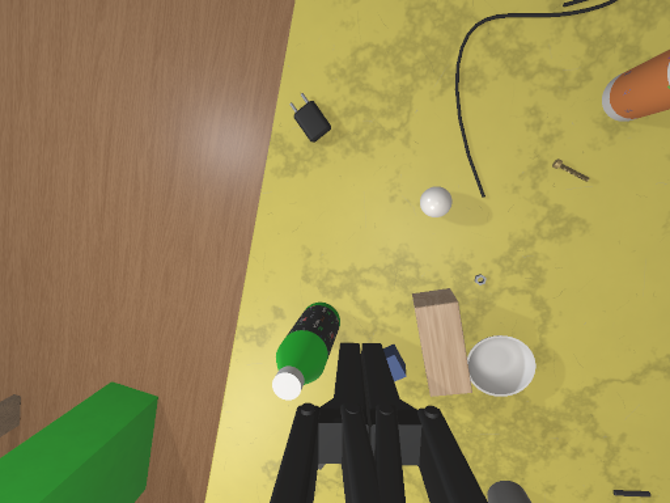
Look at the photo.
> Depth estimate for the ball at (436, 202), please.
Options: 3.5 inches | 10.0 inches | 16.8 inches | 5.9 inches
16.8 inches
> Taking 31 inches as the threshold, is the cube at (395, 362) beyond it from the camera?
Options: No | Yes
No
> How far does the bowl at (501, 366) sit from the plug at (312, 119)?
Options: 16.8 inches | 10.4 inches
16.8 inches
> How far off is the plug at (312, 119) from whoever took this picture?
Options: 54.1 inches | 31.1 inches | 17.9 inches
17.9 inches
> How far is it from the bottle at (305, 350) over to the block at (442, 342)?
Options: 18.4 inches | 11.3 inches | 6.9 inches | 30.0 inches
6.9 inches
